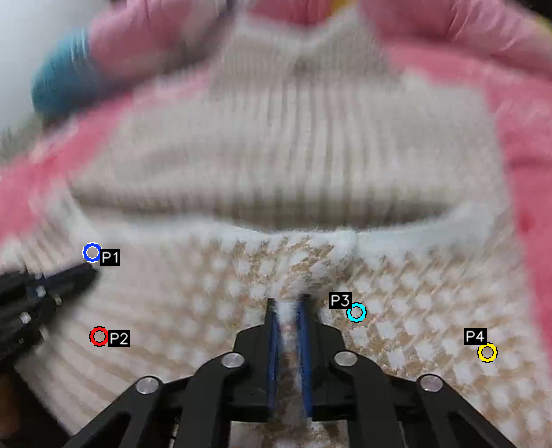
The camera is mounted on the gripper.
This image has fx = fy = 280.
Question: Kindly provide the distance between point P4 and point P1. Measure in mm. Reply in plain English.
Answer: That's roughly 254 millimetres.

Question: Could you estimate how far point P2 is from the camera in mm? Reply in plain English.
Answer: Roughly 120 millimetres.

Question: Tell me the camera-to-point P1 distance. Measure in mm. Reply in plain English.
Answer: Maybe 181 millimetres.

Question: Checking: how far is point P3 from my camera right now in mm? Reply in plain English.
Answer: Point P3 sits about 113 millimetres away.

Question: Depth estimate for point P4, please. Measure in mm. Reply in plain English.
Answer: Approximately 86 millimetres.

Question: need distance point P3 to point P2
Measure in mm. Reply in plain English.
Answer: Around 133 millimetres, point to point.

